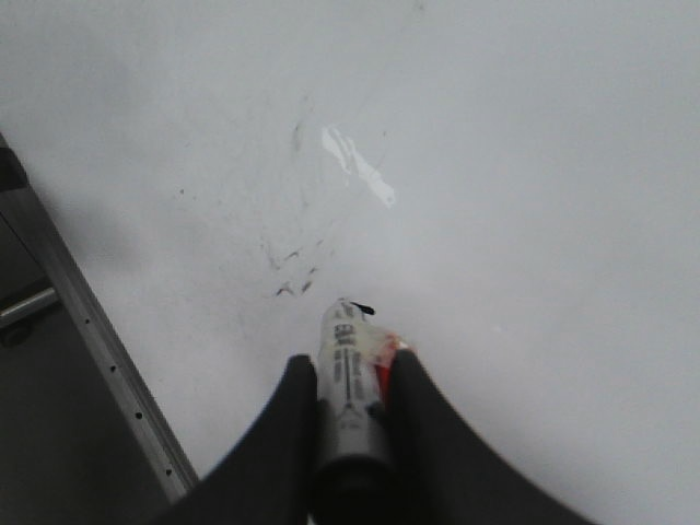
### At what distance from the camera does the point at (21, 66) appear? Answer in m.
0.360 m

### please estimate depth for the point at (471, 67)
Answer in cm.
19.5 cm

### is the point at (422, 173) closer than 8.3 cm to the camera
no

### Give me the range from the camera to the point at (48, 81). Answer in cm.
34.0 cm

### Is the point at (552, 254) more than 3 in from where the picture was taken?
yes

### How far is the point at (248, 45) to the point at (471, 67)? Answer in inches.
4.4 in

